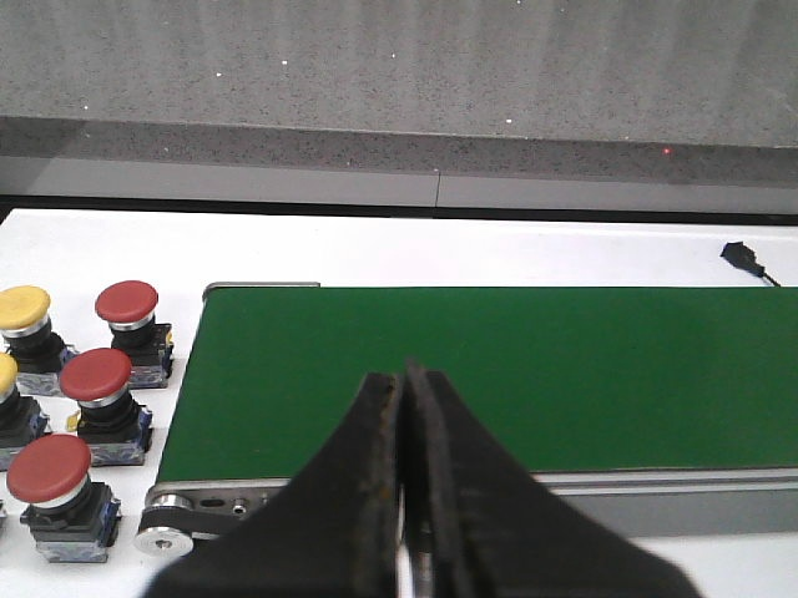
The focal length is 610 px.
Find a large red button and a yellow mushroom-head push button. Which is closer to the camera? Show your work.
Large red button: at (95, 374), depth ≈ 35.4 cm
Yellow mushroom-head push button: at (40, 351), depth ≈ 41.0 cm
Compare the depths: 35.4 < 41.0
Closer: large red button
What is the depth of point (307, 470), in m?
0.079
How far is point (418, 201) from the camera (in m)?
0.624
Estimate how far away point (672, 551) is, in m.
0.373
